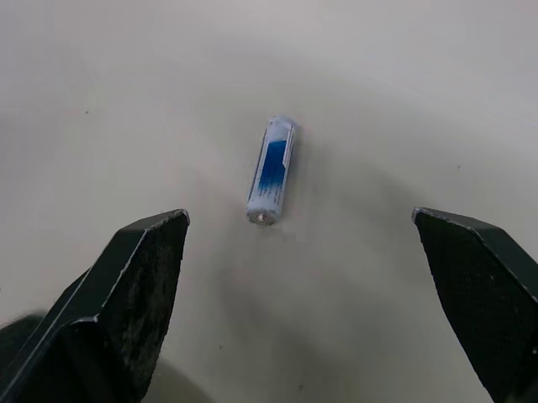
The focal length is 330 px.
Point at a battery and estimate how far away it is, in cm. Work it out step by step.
Pixel: (266, 196)
Edge pixels: (256, 167), (286, 173)
Size in pixels = sqrt((286 - 256)^2 + (173 - 167)^2) = 31 px
True size: about 1.2 cm
Depth = focal length * true size / size in pixels = 330 * 1.2 / 31 = 12.8 cm
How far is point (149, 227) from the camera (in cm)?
7.4
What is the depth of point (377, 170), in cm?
13.9
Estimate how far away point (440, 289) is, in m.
0.085
